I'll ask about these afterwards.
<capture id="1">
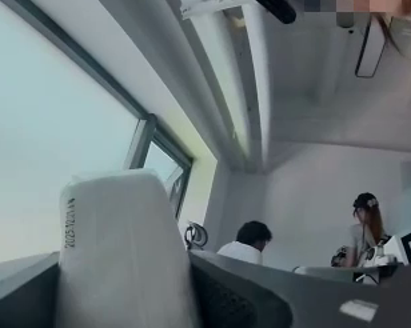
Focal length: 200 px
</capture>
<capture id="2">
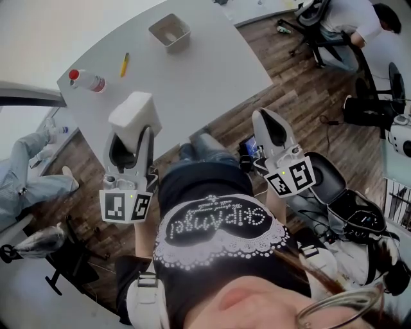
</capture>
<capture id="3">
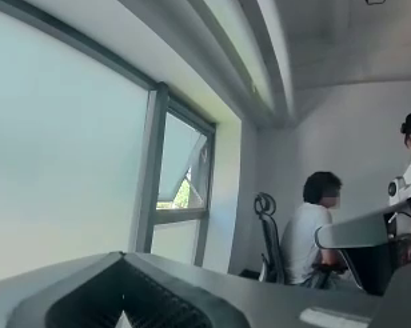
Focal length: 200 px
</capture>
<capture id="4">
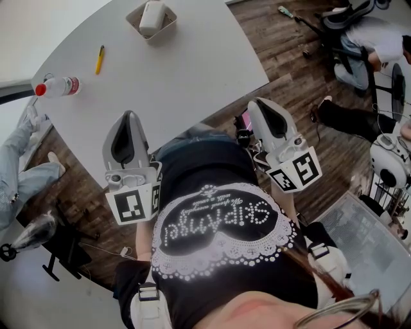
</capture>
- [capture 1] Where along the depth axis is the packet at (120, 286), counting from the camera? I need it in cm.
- Depth: 7.6 centimetres.
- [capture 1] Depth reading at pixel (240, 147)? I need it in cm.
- It's 234.0 centimetres away.
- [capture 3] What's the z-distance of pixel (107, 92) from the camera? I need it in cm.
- Around 97.2 centimetres.
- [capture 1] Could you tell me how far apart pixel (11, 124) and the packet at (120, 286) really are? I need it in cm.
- Looks like 88.8 centimetres.
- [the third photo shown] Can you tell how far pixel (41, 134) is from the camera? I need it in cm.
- Around 63.5 centimetres.
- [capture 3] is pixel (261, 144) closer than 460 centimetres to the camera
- Yep.
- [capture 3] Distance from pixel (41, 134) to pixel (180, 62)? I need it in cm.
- It comes to 81.8 centimetres.
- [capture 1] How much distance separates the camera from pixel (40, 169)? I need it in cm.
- It's roughly 70.4 centimetres from the lens.
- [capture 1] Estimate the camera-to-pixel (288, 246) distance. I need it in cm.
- Roughly 271.5 centimetres.
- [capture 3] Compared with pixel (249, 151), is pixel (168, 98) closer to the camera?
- Yep.
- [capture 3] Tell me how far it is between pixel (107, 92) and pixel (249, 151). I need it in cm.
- Around 190.5 centimetres, point to point.
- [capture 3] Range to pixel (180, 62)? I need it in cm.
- Roughly 105.6 centimetres.
